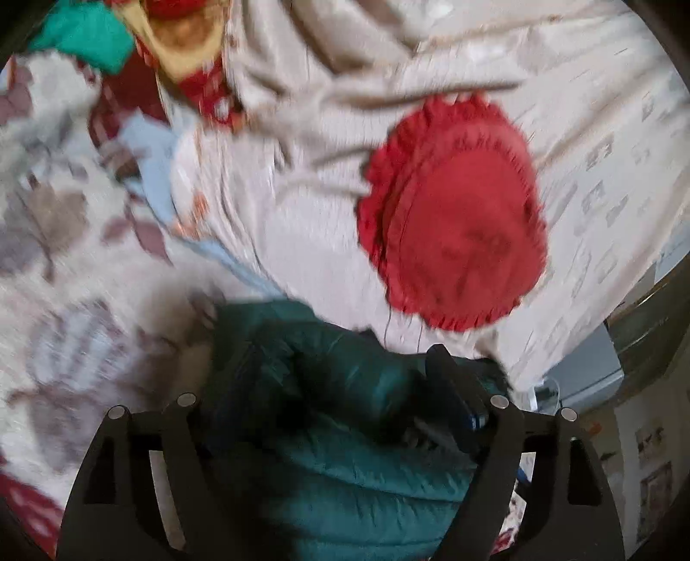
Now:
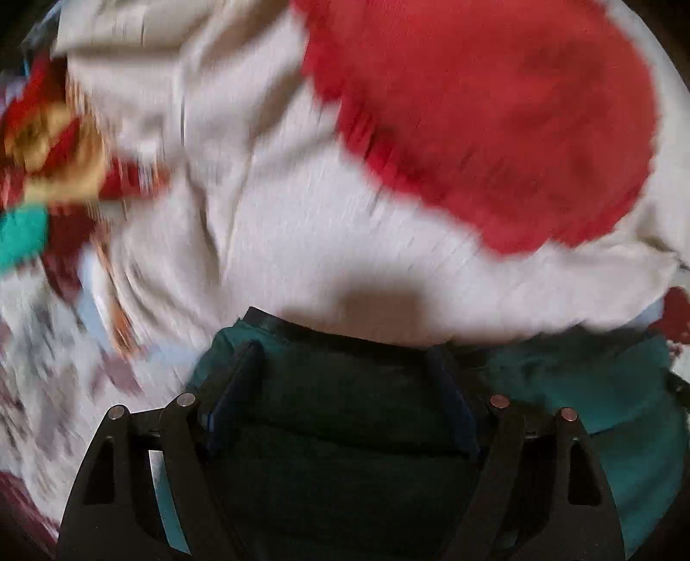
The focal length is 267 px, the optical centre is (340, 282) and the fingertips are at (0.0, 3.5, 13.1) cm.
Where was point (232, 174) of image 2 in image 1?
[296, 169]
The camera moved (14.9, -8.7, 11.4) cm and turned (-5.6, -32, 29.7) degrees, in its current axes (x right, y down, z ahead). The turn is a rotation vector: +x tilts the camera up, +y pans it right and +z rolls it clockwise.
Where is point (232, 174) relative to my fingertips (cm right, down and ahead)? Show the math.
Same point in image 1: (296, 169)
Lens distortion: large, but it has little effect on this depth
Without the rotation = (296, 169) rotated by (5.6, 32, -29.7) degrees = (383, 137)
Parallax in x = 383 - 232 = 151 px
Pixels from centre = 383 - 340 = 43 px
Depth = (focal length * move right - pixels from centre * move ahead) / parallax = (267 * 14.9 - 43 * 11.4) / 151 = (3978.3 - 490.2) / 151 = 3488.1 / 151 = 23.1 cm
Right of the camera: about -10.7 cm
Down from the camera: about -10.6 cm
From the fingertips = (right, down, depth) - fingertips = (-10.7, -10.6, 23.1) - (0.0, 3.5, 13.1) = (-10.7, -14.1, 10.0) cm
Between the fingers? no
